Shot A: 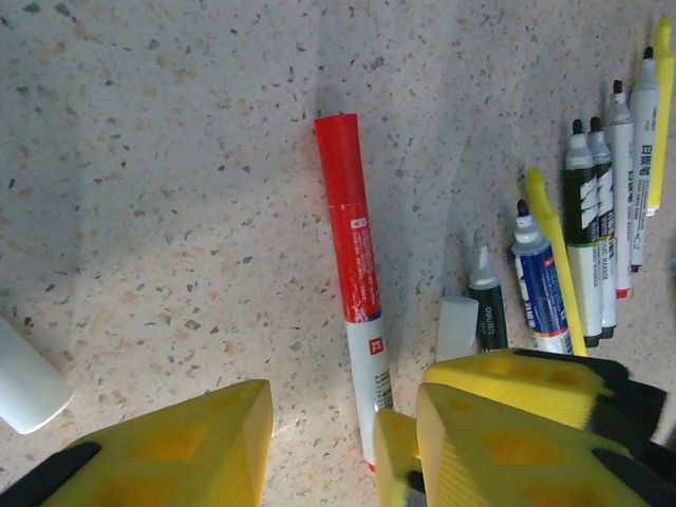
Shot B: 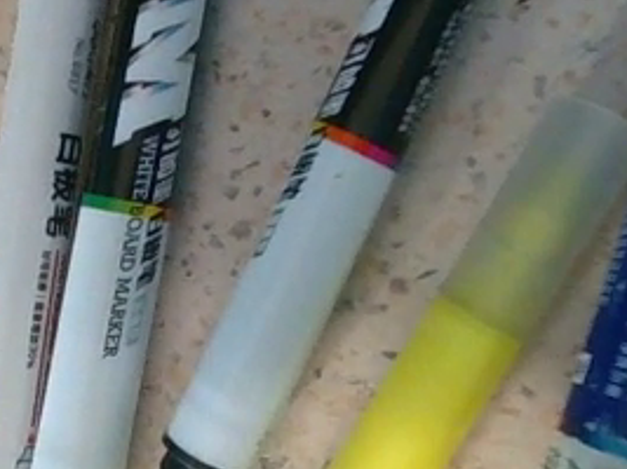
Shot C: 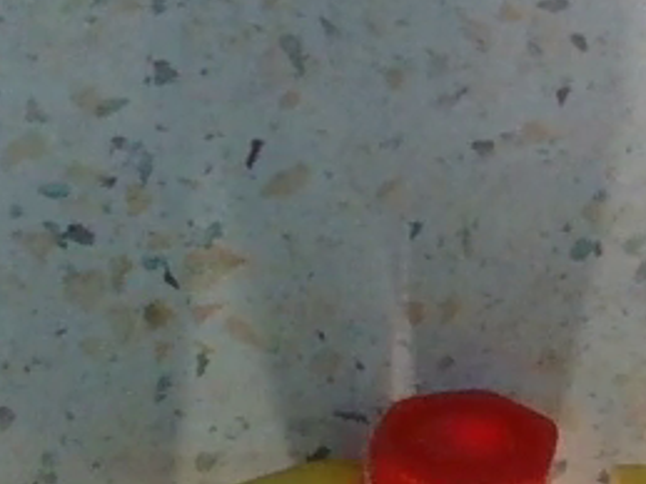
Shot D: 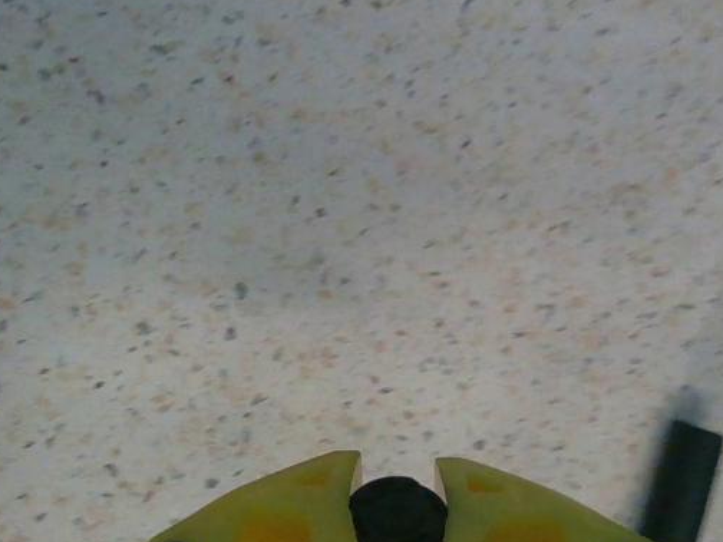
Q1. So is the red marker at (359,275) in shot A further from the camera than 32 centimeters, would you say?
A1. no

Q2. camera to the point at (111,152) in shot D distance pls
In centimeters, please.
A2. It's about 14.8 centimeters away.

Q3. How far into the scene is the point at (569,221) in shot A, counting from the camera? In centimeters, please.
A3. Estimated at 23.1 centimeters.

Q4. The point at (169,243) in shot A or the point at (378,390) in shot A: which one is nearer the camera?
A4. Should be the point at (169,243) in shot A.

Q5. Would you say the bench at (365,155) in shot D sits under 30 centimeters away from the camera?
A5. yes

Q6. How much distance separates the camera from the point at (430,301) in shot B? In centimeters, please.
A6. Maybe 14.7 centimeters.

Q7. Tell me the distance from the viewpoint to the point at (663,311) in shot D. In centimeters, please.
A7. Depth: 16.4 centimeters.

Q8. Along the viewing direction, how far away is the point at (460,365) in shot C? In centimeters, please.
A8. I'd say 9.2 centimeters.

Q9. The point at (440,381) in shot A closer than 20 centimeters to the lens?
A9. yes

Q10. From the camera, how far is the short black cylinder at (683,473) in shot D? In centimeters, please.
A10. I'd say 15.2 centimeters.

